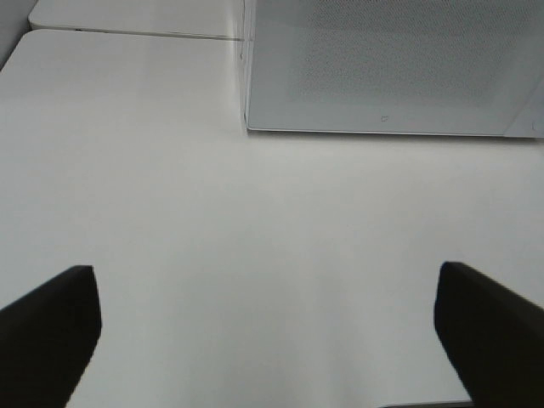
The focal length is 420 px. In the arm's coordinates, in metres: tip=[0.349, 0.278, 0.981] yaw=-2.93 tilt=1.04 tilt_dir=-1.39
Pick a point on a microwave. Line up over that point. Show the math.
Microwave: at (389, 67)
Where the gripper would land: below the image
Error right in the image ≈ 0.143 m
Error up in the image ≈ 0.338 m
Image right, in the arm's axes = (cos(yaw), sin(yaw)) = (cos(-2.93), sin(-2.93)) = (-0.978, -0.210)
Image up, in the arm's axes = (-sin(yaw), cos(yaw)) = (0.210, -0.978)
Move = error right × image right + error up × image up = 0.143 × (-0.978, -0.210) + 0.338 × (0.210, -0.978) = (-0.069, -0.361) m
Target = tip + move = (0.349, 0.278) + (-0.069, -0.361) = (0.280, -0.083) m
Length of the move = √((-0.069)² + (-0.361)²) = 0.368 m
Already lined up (within 0.02 m)? 0.368 ≥ 0.02, so no
